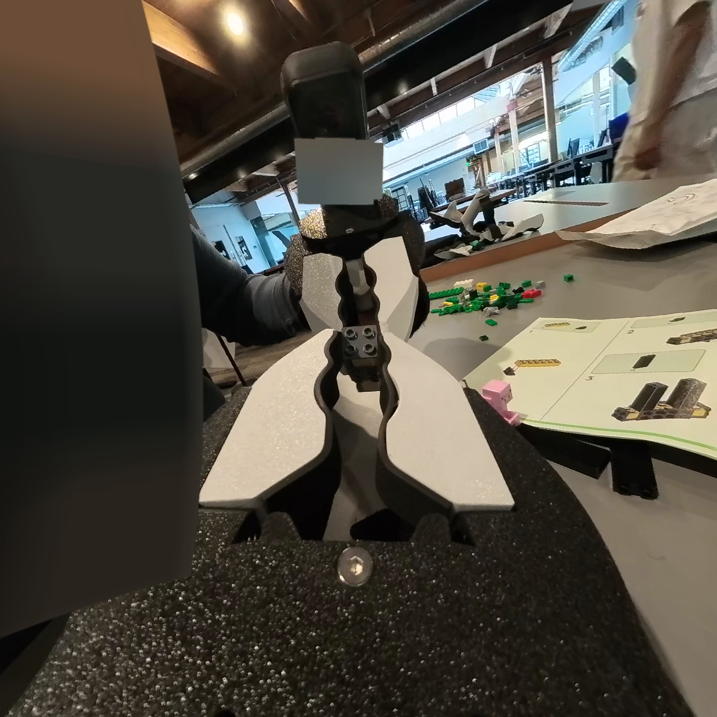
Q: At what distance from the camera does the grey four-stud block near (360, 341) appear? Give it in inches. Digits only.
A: 5.3
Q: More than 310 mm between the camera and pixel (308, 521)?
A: no
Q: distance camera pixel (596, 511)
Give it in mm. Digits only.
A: 146
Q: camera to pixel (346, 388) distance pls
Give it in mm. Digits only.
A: 353
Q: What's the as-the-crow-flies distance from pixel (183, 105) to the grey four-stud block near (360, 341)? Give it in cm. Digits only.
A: 580.5
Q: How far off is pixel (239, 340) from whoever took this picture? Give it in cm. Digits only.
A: 42.5
